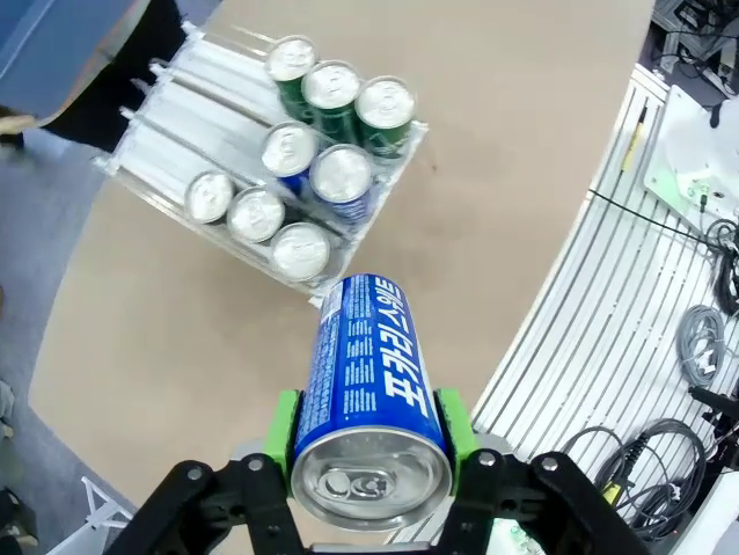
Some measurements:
Input: Find out if the point at <699, 357> is farther than 10 inches from the camera
Output: Yes.
Input: depth check: the point at <470, 240> vs the point at <178, 509>, which is farther
Answer in a sentence.
Output: Of the point at <470, 240> and the point at <178, 509>, the more distant from the viewpoint is the point at <470, 240>.
Input: Find the distance between the point at <445, 168> and the point at <724, 283>. Answer in a sentence.
Output: From the point at <445, 168> to the point at <724, 283> it is 23.1 inches.
Input: The point at <445, 168> and the point at <724, 283>: how much farther off is the second one? Use a full sentence.
Output: The distance from the camera to the point at <724, 283> minus the distance to the point at <445, 168> comes out to 3.2 inches.
Input: Tell me how far into the scene the point at <286, 286> sits, measured from the camera. Answer in a sentence.
Output: The camera is separated from the point at <286, 286> by 19.5 inches.
